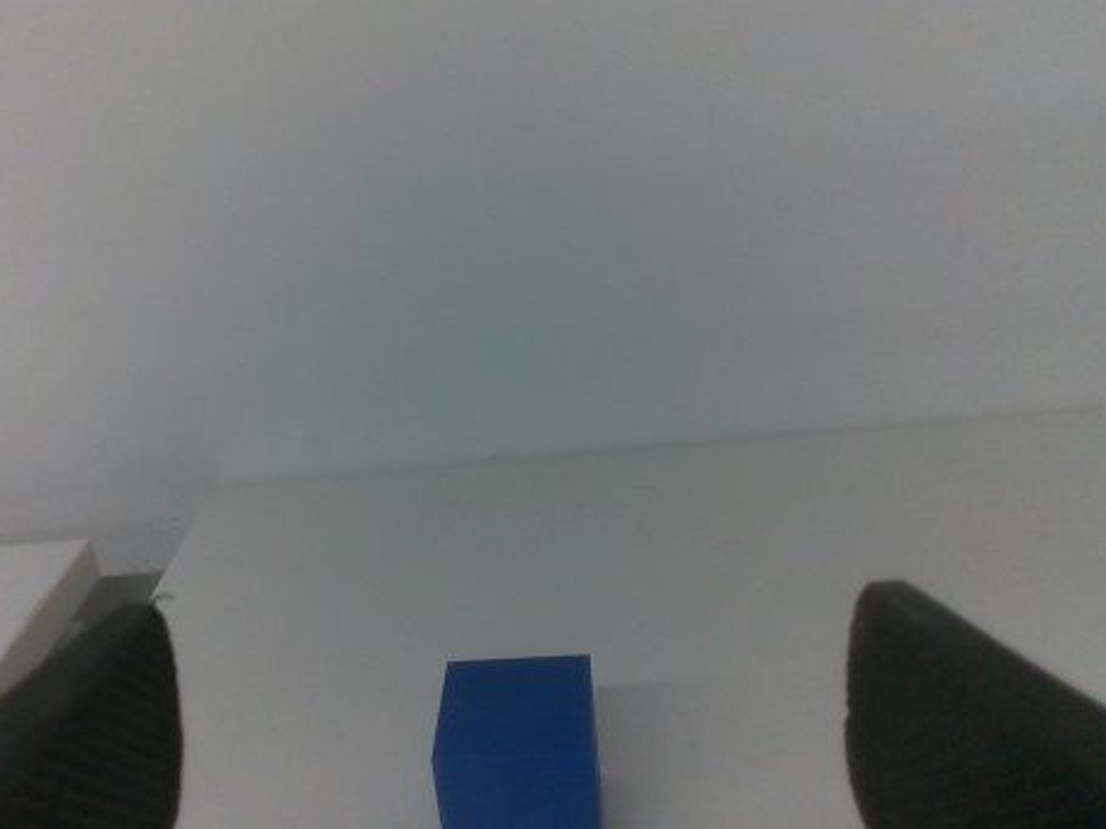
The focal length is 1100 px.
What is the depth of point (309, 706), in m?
0.45
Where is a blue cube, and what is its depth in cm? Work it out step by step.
Pixel: (516, 767)
Edge pixels: (432, 748), (595, 741)
Size in pixels = sqrt((595 - 432)**2 + (748 - 741)**2) = 163 px
Physical size ~ 5.0 cm
Distance = focal length * physical size / size in pixels = 1100 * 5.0 / 163 = 33.7 cm
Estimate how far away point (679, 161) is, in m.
0.58
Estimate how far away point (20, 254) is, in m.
0.61
